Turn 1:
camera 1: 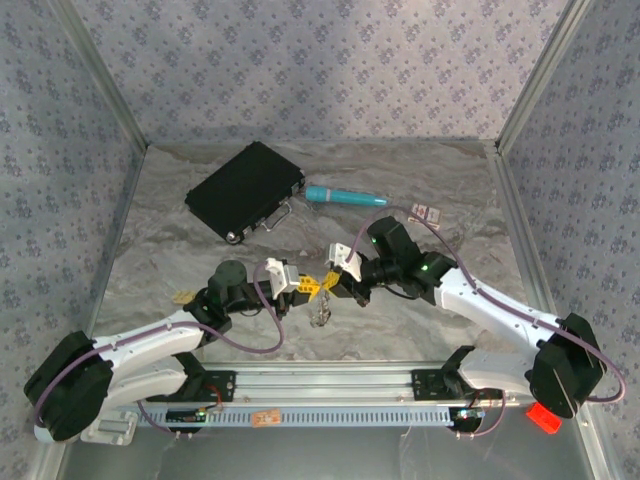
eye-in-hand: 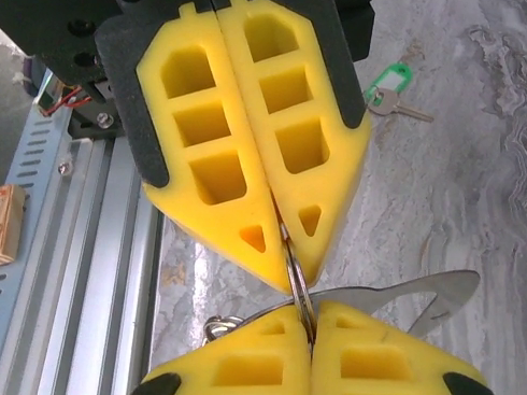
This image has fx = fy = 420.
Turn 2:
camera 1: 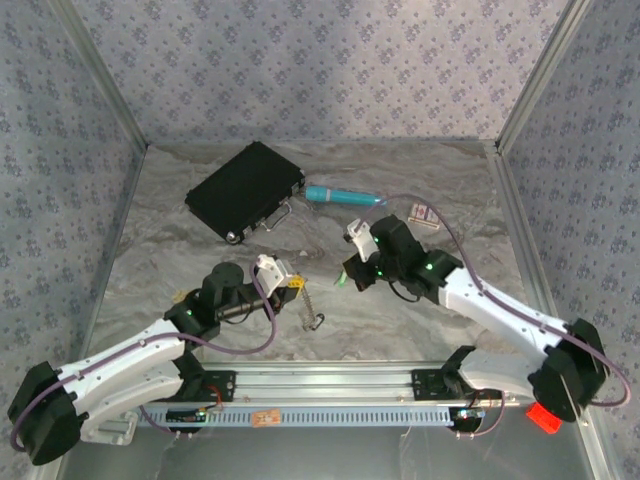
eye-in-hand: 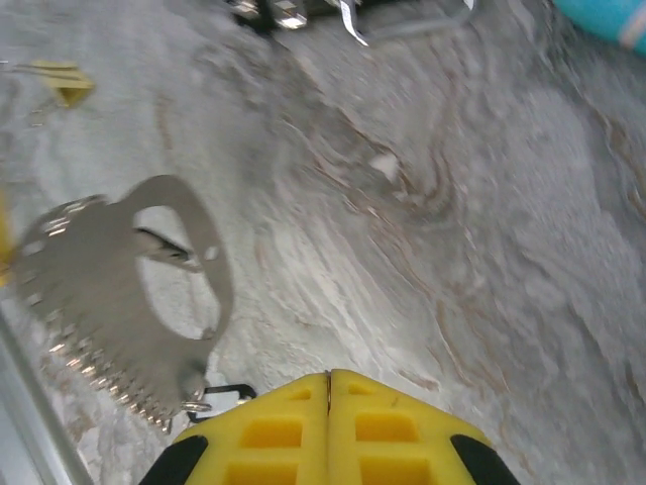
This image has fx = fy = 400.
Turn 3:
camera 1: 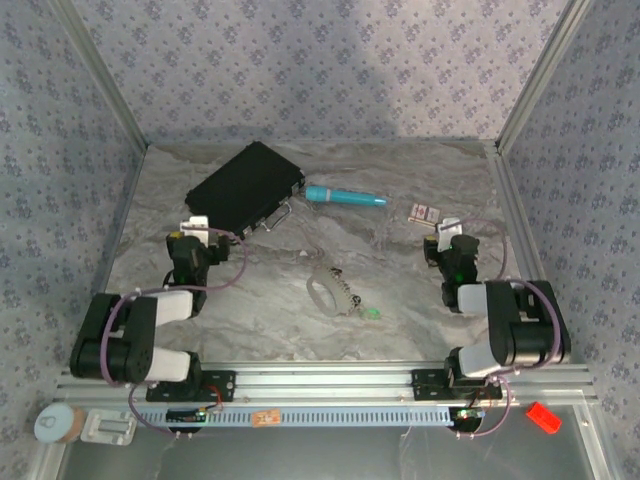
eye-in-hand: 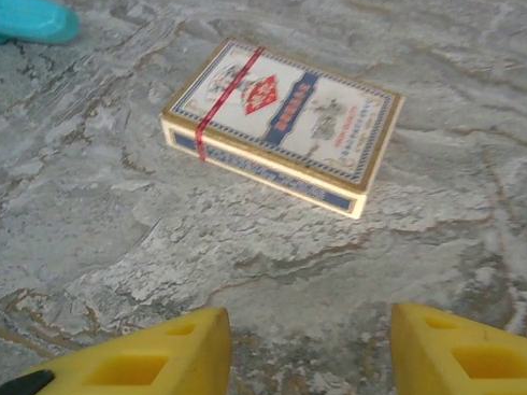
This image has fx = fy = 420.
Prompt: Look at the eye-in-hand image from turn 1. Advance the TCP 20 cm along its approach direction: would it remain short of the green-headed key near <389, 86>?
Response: yes

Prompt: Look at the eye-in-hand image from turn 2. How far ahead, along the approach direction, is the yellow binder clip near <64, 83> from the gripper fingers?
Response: 33.5 cm

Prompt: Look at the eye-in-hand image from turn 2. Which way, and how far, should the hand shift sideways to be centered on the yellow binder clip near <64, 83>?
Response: left by 24.9 cm

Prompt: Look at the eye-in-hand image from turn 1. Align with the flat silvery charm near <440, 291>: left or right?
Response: right

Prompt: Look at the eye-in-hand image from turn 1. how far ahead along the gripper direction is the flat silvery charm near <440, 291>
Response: 13.2 cm

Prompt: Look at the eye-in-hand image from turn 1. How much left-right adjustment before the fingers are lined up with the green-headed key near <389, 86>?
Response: right by 7.0 cm

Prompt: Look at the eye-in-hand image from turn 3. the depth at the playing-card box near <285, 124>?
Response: 17.1 cm

